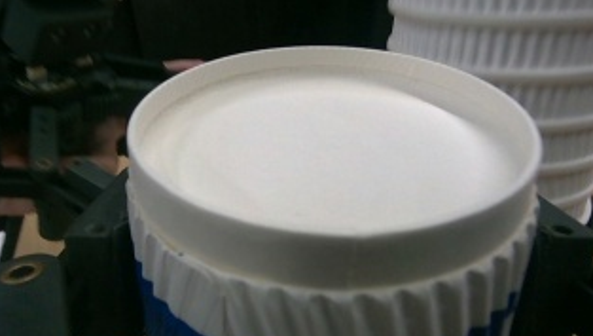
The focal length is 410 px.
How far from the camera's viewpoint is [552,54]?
117mm

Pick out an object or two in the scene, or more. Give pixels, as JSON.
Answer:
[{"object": "cup", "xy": [326, 217]}]

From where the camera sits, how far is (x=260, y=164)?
67 mm

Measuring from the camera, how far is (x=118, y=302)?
0.069m

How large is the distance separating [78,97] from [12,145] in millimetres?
38

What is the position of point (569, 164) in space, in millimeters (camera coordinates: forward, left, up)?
(134, -85, 1)

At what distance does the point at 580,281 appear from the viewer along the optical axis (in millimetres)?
72

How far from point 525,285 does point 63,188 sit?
14.9 cm

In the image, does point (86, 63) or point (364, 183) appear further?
point (86, 63)

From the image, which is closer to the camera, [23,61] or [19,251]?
[23,61]

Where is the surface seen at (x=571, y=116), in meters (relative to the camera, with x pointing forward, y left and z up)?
(0.126, -0.081, 0.015)

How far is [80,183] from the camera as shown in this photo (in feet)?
0.490

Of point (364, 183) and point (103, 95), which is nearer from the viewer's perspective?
point (364, 183)

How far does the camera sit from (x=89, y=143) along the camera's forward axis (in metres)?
0.219

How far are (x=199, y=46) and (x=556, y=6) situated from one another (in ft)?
3.941

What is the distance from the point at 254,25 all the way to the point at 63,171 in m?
1.212

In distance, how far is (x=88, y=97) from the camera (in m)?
0.197

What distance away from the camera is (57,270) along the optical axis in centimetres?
6.2
